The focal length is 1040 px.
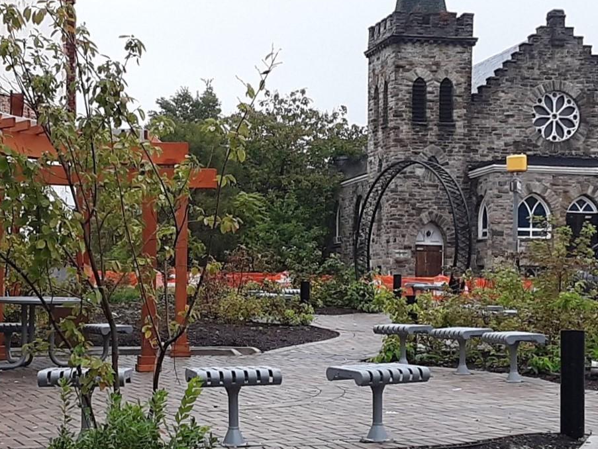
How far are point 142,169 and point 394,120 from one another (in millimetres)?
35740

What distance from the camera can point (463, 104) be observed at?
41607 millimetres

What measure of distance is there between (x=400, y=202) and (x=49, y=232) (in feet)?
116

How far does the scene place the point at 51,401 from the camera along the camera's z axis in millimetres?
9334

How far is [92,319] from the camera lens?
17.1m

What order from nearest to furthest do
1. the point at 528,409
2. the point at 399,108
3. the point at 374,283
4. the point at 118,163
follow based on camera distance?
1. the point at 118,163
2. the point at 528,409
3. the point at 374,283
4. the point at 399,108

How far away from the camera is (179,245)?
1292cm

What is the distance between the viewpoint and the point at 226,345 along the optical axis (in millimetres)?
14407

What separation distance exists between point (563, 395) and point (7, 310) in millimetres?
9698

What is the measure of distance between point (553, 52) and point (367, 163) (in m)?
8.99

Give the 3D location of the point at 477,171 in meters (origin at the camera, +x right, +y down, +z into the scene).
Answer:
(6.94, -2.04, 40.41)

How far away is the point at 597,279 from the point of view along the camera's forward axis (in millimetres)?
14588

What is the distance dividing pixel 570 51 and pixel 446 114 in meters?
5.95

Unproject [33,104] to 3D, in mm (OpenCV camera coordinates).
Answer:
(-1403, -635, 5543)

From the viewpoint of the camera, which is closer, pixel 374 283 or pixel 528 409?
pixel 528 409

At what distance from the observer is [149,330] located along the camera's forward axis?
5.76 m

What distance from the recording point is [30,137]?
10353mm

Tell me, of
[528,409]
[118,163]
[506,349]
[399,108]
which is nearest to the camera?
[118,163]

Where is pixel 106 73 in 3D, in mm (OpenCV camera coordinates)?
(-983, -769, 5350)

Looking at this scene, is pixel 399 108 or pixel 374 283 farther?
pixel 399 108

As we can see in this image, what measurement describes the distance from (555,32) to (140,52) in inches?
1555

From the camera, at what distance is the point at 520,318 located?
12702 mm

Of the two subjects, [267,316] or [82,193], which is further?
[267,316]
